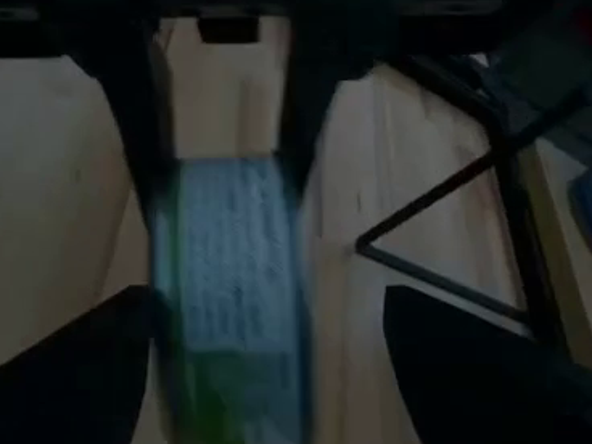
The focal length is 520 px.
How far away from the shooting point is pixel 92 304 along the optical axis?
10.20 inches

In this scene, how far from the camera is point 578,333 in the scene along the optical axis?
247 mm

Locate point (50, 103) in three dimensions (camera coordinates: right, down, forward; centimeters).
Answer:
(-14.7, -7.1, 29.7)

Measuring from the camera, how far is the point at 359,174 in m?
0.451

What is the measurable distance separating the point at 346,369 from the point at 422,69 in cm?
36.7

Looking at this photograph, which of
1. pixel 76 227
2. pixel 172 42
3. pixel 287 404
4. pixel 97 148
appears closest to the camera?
pixel 287 404

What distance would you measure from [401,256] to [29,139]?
0.290 meters

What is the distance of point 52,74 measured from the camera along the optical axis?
1.005 feet

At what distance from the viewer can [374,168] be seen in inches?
18.43

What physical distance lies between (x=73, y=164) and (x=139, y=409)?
22.8 centimetres

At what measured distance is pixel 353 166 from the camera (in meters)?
0.452

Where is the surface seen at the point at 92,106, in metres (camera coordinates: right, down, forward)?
(-0.128, -0.073, 0.315)

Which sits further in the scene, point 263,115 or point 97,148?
point 263,115

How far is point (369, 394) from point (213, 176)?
26.3 centimetres

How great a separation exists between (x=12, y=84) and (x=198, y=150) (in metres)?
0.124

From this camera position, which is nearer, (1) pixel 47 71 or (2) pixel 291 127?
(2) pixel 291 127

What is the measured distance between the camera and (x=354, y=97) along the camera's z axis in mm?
504

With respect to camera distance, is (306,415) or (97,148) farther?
(97,148)

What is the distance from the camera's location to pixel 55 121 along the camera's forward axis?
0.962 ft

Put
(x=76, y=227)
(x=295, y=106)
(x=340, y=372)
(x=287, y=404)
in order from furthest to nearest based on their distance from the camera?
1. (x=340, y=372)
2. (x=76, y=227)
3. (x=295, y=106)
4. (x=287, y=404)

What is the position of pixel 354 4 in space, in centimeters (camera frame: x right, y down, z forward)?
(1.4, -5.4, 13.3)

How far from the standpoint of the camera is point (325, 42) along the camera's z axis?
0.454 ft

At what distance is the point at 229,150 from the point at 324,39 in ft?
0.787
